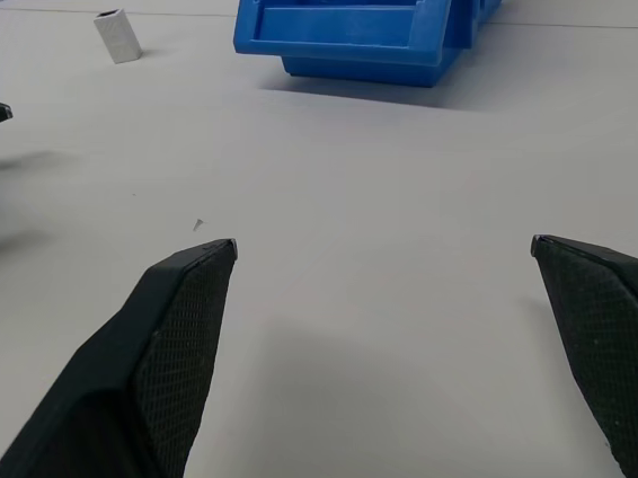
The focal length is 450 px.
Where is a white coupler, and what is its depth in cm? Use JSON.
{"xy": [118, 34], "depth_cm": 32.0}
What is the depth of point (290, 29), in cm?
22.9
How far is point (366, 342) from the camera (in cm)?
11.9
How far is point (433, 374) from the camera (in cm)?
11.2
